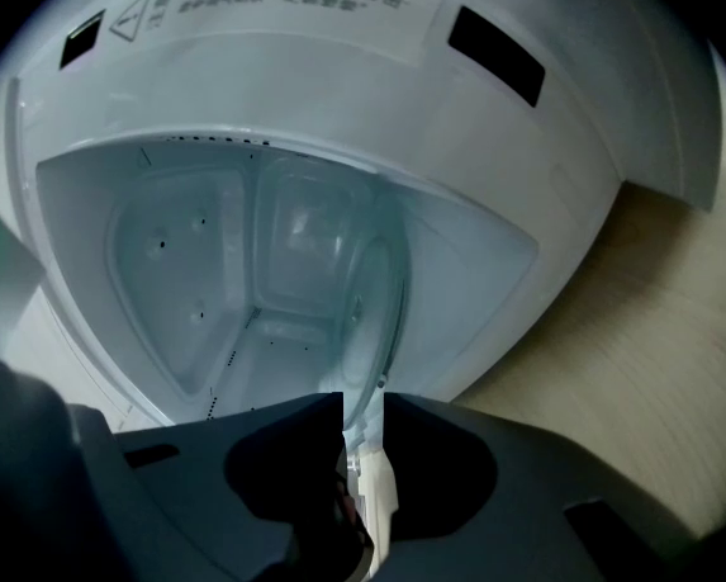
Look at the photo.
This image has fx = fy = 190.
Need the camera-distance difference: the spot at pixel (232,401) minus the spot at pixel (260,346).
Roughly -9.5 centimetres
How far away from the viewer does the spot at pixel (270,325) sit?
Roughly 33.7 centimetres
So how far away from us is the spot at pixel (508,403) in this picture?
Roughly 8.1 centimetres
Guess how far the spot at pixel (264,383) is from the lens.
Roughly 24.9 centimetres
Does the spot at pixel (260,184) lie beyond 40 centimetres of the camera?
Nope
